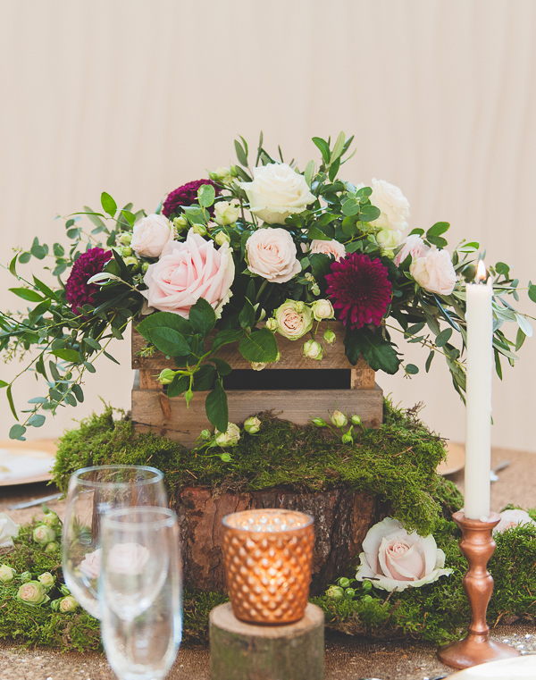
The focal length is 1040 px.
- What is the distance between the wooden crate seen at (254, 399) and the wooden log slice seen at (324, 508), measured point to point in centimeters?
- Approx. 15 centimetres
- What's the minimum gripper opening that fits around the mercury glass votive in centimeters?
- Approx. 7 centimetres
- Estimate the wine glass seen at (141, 591)'s real width, not how big it looks in the image. In centimeters, please.
- Approx. 6 centimetres
